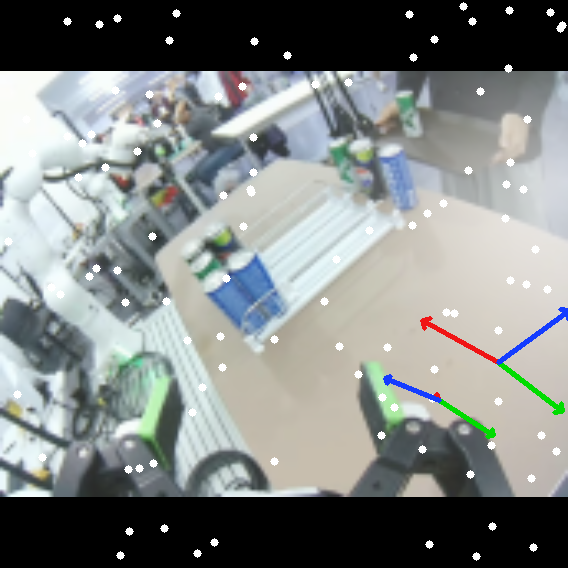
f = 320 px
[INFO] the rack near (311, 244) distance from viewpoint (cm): 68.3
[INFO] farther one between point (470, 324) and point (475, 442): point (470, 324)
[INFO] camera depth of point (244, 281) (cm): 50.9
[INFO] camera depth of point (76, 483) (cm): 6.9
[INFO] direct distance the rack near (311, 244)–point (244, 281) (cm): 22.8
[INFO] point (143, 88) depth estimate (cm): 443.9
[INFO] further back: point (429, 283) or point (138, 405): point (138, 405)
